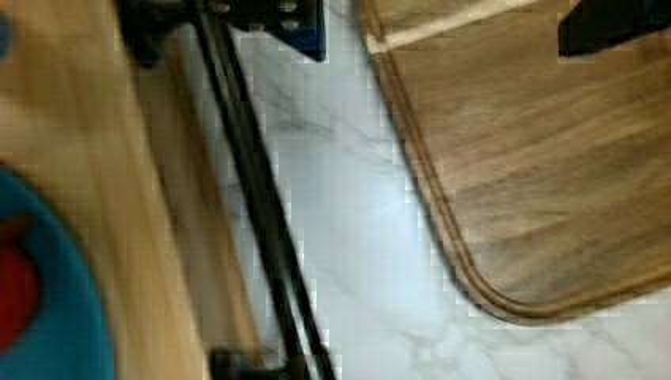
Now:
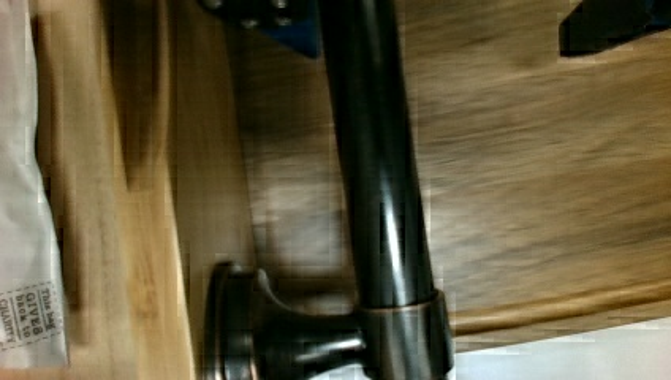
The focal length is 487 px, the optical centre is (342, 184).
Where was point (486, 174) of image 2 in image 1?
[591, 204]
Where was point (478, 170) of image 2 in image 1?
[585, 202]
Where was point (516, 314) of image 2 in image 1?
[627, 283]
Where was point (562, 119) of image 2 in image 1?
[627, 165]
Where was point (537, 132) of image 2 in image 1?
[614, 175]
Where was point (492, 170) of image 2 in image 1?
[594, 200]
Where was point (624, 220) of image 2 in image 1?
out of view
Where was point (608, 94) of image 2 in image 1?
[650, 147]
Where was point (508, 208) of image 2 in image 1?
[608, 221]
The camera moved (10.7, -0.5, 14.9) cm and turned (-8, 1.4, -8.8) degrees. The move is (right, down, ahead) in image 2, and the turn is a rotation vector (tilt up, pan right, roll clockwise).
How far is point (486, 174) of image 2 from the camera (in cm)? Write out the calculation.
In image 1: (591, 204)
Lens distortion: small
With the camera's turn undone = (591, 204) rotated by (8, -1.4, 8.8) degrees = (575, 173)
Shift in x = 575 - 486 = 89 px
Pixels from centre = 575 - 342 = 233 px
Depth = (focal length * move right - pixels from centre * move ahead) / shift = (487 * 10.7 - 233 * 14.9) / 89 = (5210.9 - 3471.7) / 89 = 1739.2 / 89 = 19.5 cm
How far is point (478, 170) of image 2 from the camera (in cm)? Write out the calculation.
In image 1: (585, 202)
Lens distortion: small
With the camera's turn undone = (585, 202) rotated by (8, -1.4, 8.8) degrees = (570, 170)
Shift in x = 570 - 478 = 92 px
Pixels from centre = 570 - 342 = 228 px
Depth = (focal length * move right - pixels from centre * move ahead) / shift = (487 * 10.7 - 228 * 14.9) / 92 = (5210.9 - 3397.2) / 92 = 1813.7 / 92 = 19.7 cm
